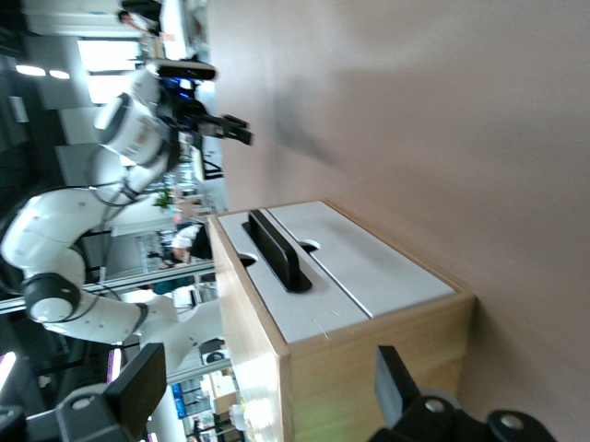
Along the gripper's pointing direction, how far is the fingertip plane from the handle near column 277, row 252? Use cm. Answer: I'd say 23.6 centimetres.
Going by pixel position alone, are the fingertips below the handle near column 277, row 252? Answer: Yes.
